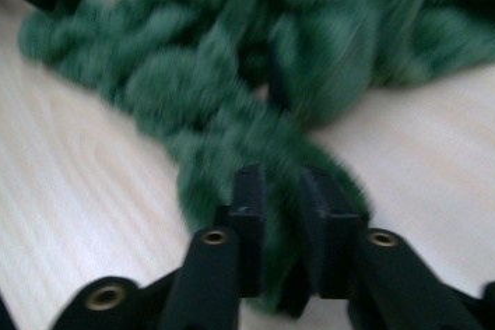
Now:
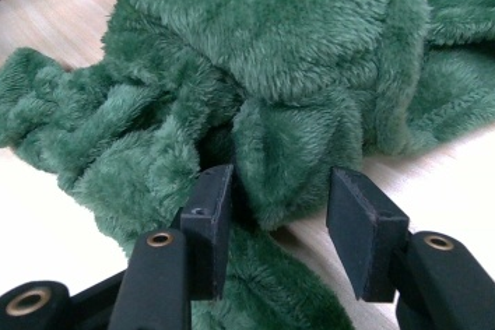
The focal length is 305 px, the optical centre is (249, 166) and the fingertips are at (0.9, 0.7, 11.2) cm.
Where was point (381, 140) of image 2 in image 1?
[388, 57]
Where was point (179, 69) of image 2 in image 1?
out of view
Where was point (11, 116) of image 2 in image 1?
[56, 34]
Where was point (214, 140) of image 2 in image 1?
[251, 58]
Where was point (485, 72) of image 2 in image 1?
[472, 24]
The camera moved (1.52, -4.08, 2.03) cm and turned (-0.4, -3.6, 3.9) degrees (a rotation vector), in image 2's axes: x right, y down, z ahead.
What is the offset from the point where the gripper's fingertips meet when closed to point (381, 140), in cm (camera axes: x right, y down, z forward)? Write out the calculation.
Same point in image 1: (388, 57)
Lens distortion: small
Corrected for the turn = (388, 57) rotated by (0.4, 3.6, -3.9) degrees = (404, 41)
Shift in y = 41 − 140 = -99 px
Pixels from centre = 41 − 166 = -125 px
Depth = (focal length × move down − pixels from centre × move ahead) ÷ shift = (305 × (-4.08) − (-125) × 2.03) ÷ (-99) = (-1244.4 − (-253.75)) ÷ (-99) = -990.65 ÷ (-99) = 10.0 cm
Right of the camera = (x − centre x) × depth ÷ focal length = (381 − 249) × 10.0 ÷ 305 = 4.3 cm
Down from the camera = (y − centre y) × depth ÷ focal length = (140 − 166) × 10.0 ÷ 305 = -0.9 cm
From the fingertips = (right, down, depth) − fingertips = (4.3, -0.9, 10.0) − (0.9, 0.7, 11.2) = (3.4, -1.6, -1.2) cm
Between the fingers? no
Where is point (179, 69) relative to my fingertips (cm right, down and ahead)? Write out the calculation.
Same point in image 1: out of view, so can't triangulate
Depth ≈ 12.2 cm
Right of the camera = (x − centre x) × depth ÷ focal length = (179 − 249) × 12.2 ÷ 305 = -2.8 cm
Down from the camera = (y − centre y) × depth ÷ focal length = (69 − 166) × 12.2 ÷ 305 = -3.9 cm
From the fingertips = (right, down, depth) − fingertips = (-2.8, -3.9, 12.2) − (0.9, 0.7, 11.2) = (-3.7, -4.6, 1.0) cm
Between the fingers? no
